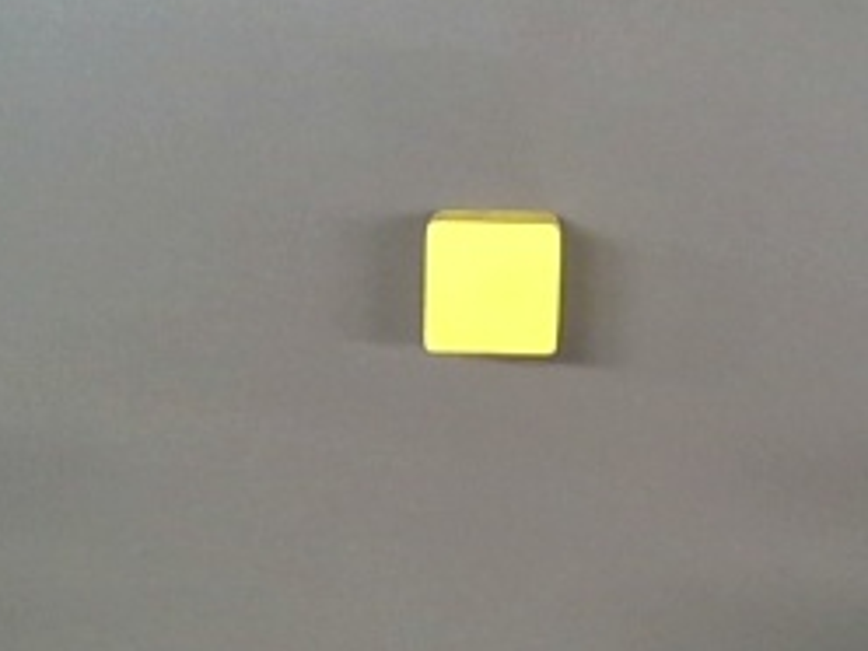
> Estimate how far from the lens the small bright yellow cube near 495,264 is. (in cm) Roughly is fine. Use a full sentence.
The small bright yellow cube near 495,264 is at a depth of 50 cm.
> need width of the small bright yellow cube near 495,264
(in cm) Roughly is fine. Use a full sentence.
The breadth of the small bright yellow cube near 495,264 is about 5 cm.
